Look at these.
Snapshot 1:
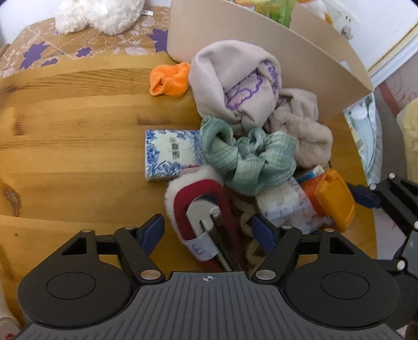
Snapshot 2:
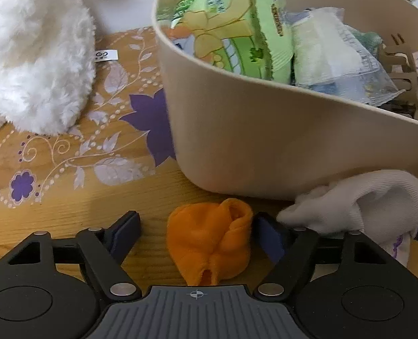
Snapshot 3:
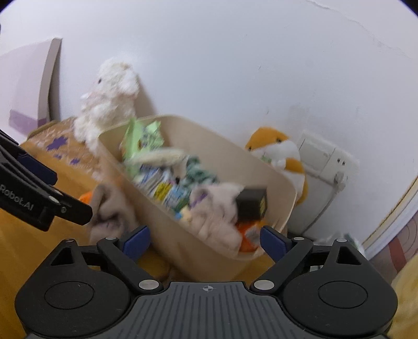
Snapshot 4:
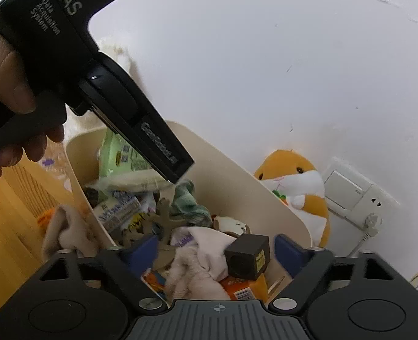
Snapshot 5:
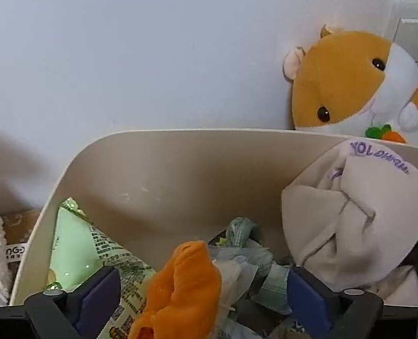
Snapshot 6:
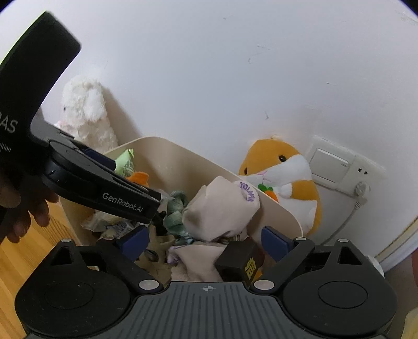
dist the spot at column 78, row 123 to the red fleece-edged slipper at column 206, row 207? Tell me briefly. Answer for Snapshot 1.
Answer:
About 0.177 meters, straight-line.
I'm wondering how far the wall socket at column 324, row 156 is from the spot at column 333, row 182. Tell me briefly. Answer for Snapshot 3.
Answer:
Roughly 0.072 meters.
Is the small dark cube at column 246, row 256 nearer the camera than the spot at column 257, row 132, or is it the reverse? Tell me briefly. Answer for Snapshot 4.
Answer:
The small dark cube at column 246, row 256, I think.
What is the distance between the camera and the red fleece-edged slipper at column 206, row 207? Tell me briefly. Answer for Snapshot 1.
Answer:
That's 0.132 meters.
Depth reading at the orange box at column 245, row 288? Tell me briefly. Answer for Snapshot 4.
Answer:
Estimated at 0.186 meters.
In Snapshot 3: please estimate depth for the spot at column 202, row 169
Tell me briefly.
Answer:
Looks like 0.298 meters.
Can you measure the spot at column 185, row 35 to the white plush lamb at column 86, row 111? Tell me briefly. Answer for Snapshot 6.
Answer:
About 0.214 meters apart.
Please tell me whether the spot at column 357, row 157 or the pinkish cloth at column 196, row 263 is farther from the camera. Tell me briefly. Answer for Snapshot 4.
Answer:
That's the spot at column 357, row 157.
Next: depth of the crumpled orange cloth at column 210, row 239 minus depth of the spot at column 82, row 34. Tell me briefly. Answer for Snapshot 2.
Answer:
Looks like -0.043 meters.
